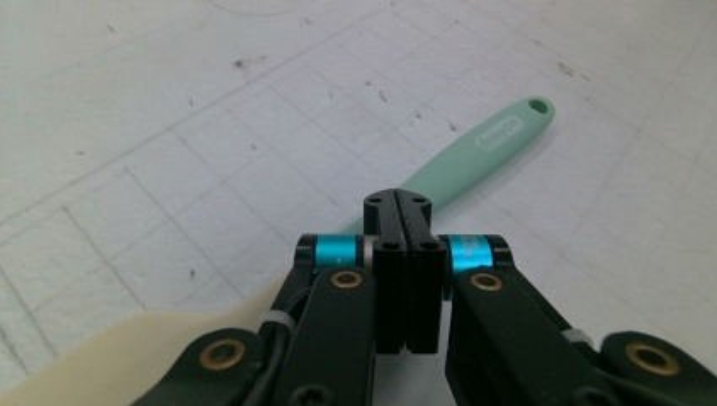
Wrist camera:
Q: Tell me how far into the scene pixel x=682, y=38 sits, measured from the camera. Answer in centimeters.
A: 20.0 cm.
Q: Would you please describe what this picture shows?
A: A black robotic gripper with bright blue parts is in front of a utensil with a light green handle and a cream-coloured end, lying on a whitish surface with faint grid lines and dark marks.
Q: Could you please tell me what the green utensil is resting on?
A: A whitish surface marked with grid lines.
Q: I need to know which of pixel x=697, y=337 and pixel x=554, y=75 is farther from the camera.
A: Pixel x=554, y=75.
